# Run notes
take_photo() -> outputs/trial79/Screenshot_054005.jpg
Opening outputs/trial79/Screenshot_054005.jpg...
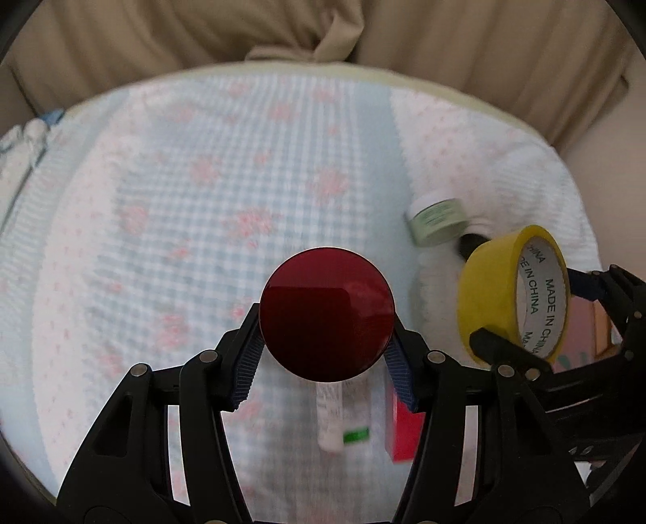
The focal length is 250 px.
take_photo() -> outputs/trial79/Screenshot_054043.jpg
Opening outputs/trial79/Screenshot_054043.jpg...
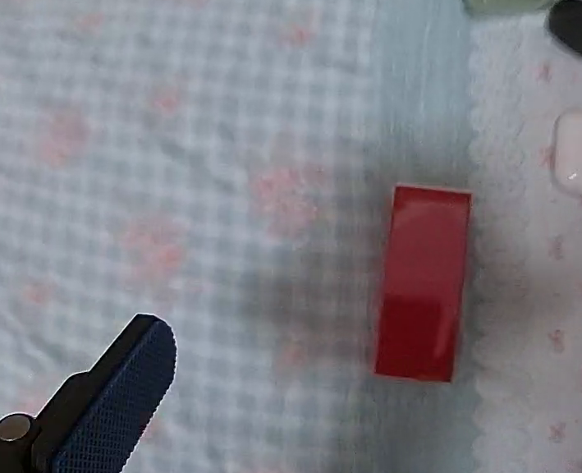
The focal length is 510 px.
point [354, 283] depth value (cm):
30.8
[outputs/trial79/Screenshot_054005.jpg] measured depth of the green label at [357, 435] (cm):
21.4
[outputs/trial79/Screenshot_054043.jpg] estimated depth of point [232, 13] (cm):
33.7
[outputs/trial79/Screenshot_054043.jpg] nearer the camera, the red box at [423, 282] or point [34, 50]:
red box at [423, 282]
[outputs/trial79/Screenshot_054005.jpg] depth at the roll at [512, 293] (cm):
9.1
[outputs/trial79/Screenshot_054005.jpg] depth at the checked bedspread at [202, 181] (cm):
31.9
